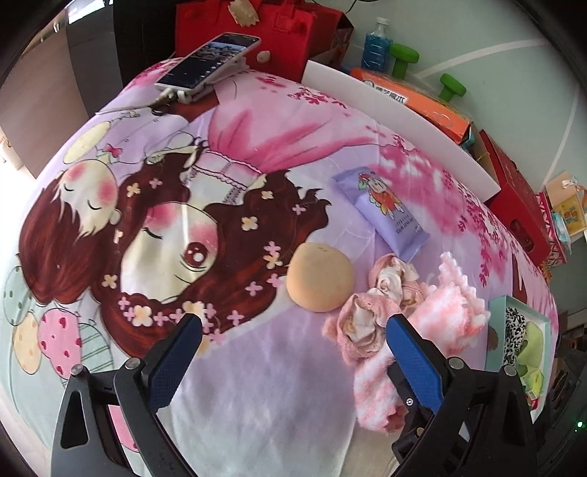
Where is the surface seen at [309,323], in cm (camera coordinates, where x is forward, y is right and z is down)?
(15.3, 1.2, 5.0)

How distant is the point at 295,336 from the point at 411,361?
0.09m

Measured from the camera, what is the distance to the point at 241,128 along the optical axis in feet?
0.68

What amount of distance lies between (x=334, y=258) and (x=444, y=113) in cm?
32.4

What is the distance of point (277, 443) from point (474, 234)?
1.103 ft

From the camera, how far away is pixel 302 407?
5.11 inches

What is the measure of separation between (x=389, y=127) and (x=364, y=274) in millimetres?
266

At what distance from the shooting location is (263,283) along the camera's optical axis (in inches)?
6.18

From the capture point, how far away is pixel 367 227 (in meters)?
0.20

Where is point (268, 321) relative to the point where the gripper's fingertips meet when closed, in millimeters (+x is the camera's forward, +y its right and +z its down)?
(17, -16, 12)

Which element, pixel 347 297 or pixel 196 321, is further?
pixel 347 297

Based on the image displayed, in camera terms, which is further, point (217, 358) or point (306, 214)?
point (306, 214)

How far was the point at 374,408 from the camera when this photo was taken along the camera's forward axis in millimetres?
119

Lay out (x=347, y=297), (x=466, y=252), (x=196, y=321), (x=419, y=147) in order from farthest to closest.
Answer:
(x=419, y=147)
(x=466, y=252)
(x=347, y=297)
(x=196, y=321)

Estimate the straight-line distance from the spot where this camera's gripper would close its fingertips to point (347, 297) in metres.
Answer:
0.04

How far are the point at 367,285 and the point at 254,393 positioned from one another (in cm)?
11.8

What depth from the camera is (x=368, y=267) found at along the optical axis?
0.592 ft

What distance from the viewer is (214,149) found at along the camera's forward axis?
0.19 meters

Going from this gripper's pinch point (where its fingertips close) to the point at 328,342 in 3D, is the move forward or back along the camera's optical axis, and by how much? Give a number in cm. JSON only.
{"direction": "forward", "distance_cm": 2.0}

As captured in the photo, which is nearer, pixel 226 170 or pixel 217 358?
pixel 217 358

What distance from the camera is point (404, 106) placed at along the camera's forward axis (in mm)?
261

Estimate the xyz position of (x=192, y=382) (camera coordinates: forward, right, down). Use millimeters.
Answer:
(121, -66, 86)

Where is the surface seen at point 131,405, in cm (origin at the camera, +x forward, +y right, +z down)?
(4.2, -4.7, 4.5)

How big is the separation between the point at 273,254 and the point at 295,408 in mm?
114

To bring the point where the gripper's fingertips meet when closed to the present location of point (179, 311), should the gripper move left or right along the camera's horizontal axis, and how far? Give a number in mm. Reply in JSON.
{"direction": "left", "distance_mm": 77}

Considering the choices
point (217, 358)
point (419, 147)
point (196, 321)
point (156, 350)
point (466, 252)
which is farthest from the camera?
point (419, 147)

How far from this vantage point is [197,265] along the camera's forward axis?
0.494 ft
